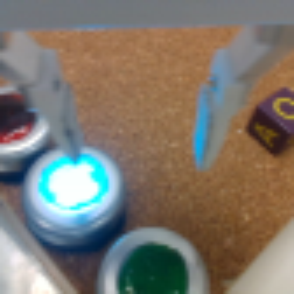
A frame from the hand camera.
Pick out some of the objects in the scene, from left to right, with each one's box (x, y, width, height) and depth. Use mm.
- glowing blue button: [38, 154, 70, 56]; 240 mm
- green button: [119, 245, 70, 49]; 219 mm
- purple letter cube: [248, 88, 46, 66]; 289 mm

